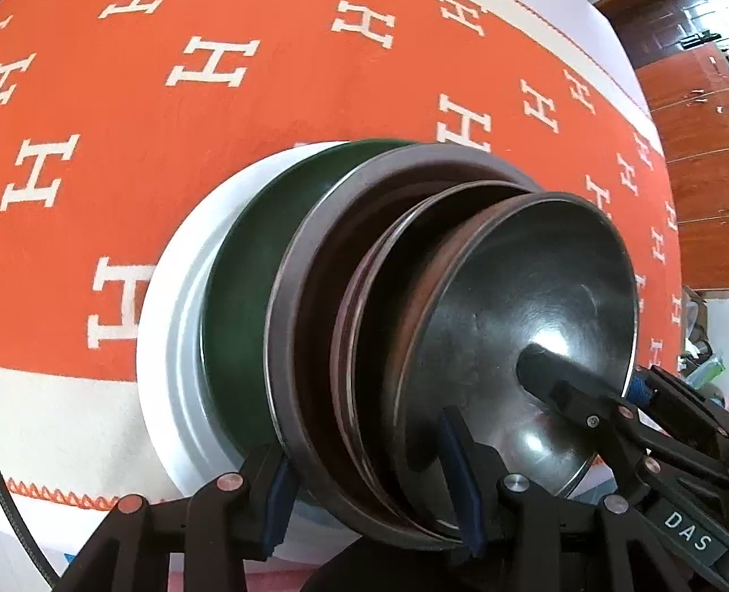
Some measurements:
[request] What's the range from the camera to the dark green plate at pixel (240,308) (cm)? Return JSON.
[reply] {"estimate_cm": 12.6}
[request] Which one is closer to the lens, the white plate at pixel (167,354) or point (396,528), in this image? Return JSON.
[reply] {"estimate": "point (396,528)"}
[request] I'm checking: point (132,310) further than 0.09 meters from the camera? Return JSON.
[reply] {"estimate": true}
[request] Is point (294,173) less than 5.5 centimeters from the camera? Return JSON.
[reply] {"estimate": false}
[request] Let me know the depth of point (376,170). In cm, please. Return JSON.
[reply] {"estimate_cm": 11.1}
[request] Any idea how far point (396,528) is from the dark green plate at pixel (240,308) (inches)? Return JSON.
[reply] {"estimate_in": 3.9}
